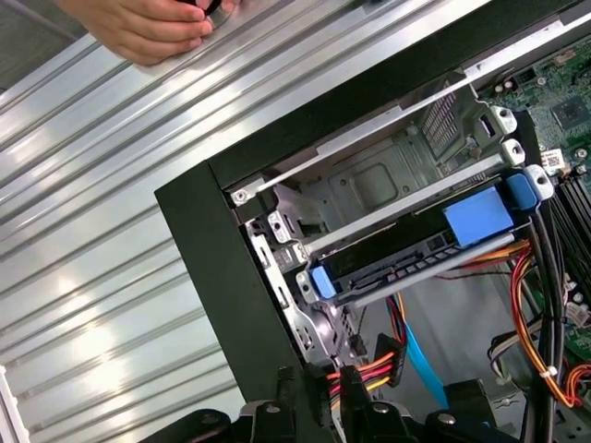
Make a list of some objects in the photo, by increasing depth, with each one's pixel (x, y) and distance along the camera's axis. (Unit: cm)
- multicolored wire bundle: [374, 375]; 17.9 cm
- blue flat cable: [417, 359]; 21.7 cm
- black cable: [541, 402]; 22.2 cm
- multicolored wire bundle: [395, 307]; 22.2 cm
- black cable: [548, 254]; 23.5 cm
- black cable: [558, 249]; 23.8 cm
- multicolored wire bundle: [567, 395]; 24.3 cm
- multicolored wire bundle: [501, 256]; 25.0 cm
- black heat sink: [571, 204]; 28.7 cm
- green circuit board: [555, 89]; 29.2 cm

